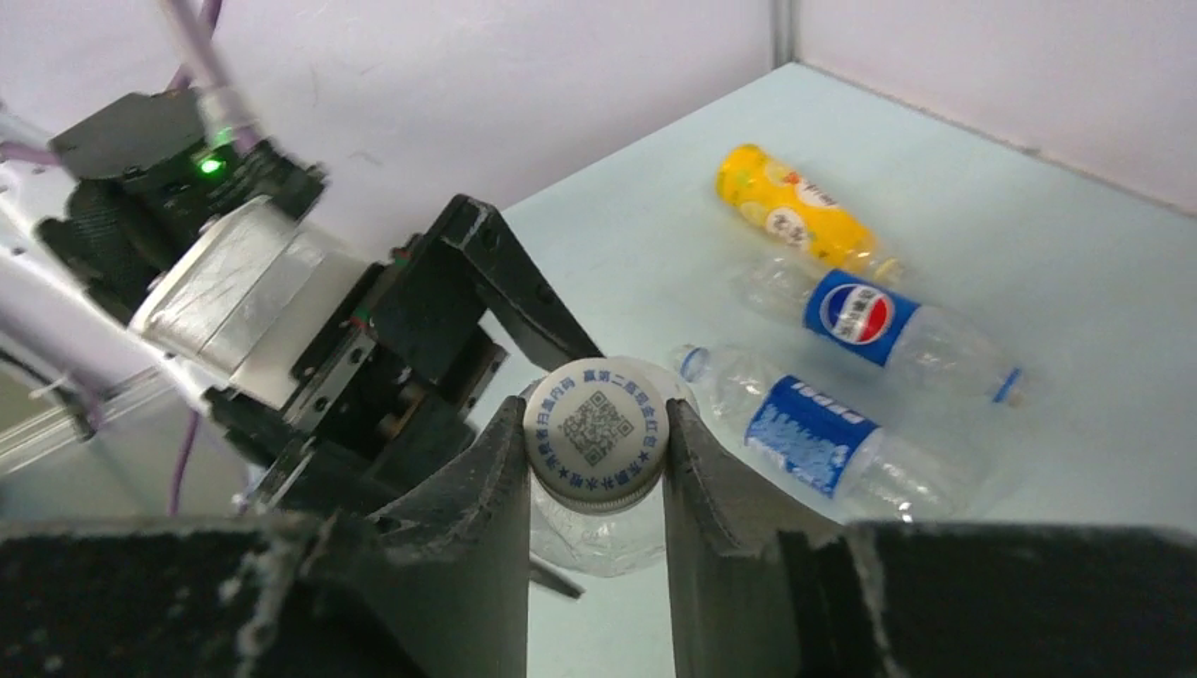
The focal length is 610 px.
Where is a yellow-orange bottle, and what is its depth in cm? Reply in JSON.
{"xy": [762, 187], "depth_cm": 59.2}
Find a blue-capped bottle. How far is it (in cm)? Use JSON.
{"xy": [891, 480], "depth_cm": 39.3}
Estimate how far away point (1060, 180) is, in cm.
60.0
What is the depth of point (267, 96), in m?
0.621
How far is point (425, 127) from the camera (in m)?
0.717
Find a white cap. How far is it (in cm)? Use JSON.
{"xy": [596, 420], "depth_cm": 12.4}
